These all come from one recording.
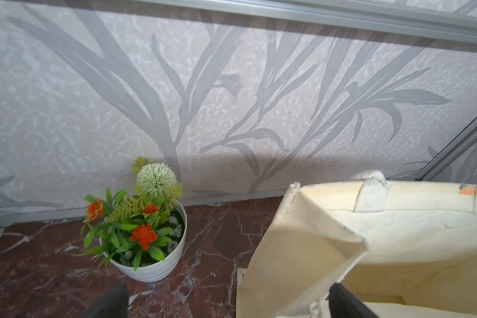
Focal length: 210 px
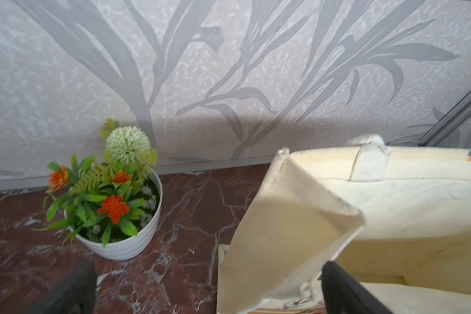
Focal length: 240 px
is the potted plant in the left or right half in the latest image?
left
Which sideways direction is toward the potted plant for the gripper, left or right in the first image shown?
left
